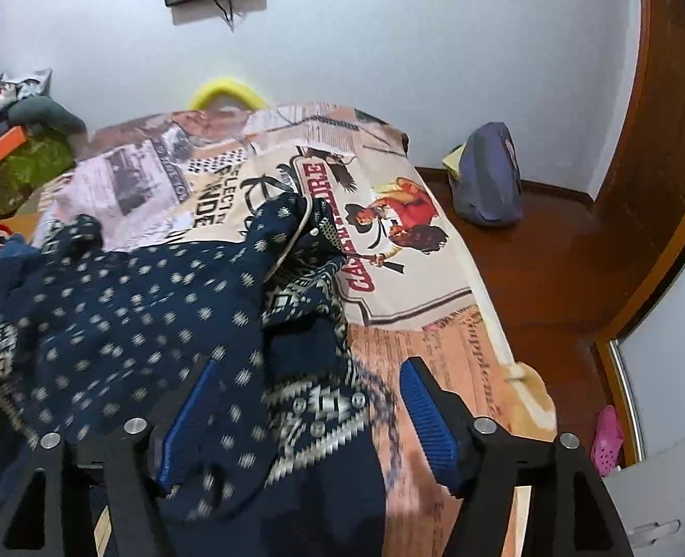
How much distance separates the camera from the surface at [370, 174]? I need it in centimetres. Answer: 51.7cm.
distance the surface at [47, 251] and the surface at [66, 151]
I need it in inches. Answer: 63.5in.
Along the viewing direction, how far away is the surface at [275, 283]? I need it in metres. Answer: 0.290m.
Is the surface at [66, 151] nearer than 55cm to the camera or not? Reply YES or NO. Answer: NO.
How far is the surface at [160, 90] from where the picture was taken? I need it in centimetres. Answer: 109.7cm.
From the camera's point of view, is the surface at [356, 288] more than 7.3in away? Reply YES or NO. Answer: YES.
